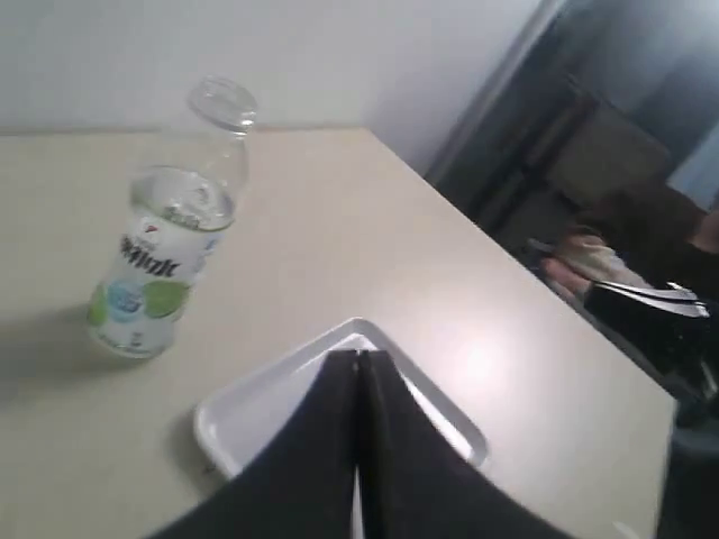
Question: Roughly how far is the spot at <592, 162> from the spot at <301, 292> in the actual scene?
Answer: Straight line: 87.6 inches.

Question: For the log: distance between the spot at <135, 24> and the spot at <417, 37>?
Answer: Best guess: 22.4 inches.

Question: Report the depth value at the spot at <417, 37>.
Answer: That's 39.6 inches.

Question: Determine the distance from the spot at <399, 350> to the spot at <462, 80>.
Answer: roughly 35.2 inches

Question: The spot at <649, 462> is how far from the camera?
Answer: About 27.3 inches.

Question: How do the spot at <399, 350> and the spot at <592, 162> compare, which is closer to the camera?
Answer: The spot at <399, 350>, by the look of it.

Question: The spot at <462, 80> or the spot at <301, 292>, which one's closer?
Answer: That's the spot at <301, 292>.

